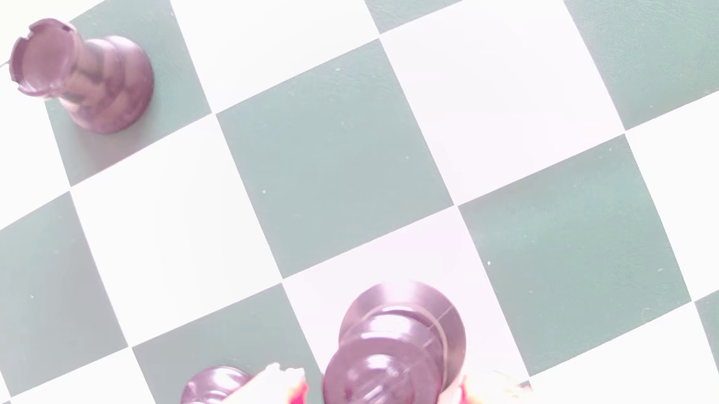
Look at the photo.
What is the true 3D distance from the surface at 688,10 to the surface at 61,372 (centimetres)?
15.9 centimetres

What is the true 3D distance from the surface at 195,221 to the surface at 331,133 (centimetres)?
3.4 centimetres

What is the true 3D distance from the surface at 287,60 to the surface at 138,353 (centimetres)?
7.0 centimetres

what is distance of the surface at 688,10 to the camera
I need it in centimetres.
14.8 centimetres

